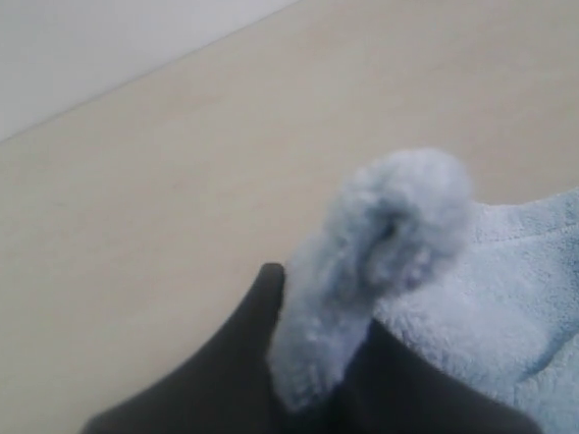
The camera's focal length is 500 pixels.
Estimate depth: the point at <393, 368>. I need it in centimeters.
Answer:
7.2 cm.
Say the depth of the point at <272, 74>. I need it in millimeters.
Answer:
I'd estimate 489 mm.
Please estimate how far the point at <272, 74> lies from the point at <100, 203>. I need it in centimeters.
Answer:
It comes to 20.8 cm.
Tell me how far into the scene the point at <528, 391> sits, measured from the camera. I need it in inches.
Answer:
9.7 in or so.
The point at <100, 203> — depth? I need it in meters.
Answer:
That's 0.485 m.
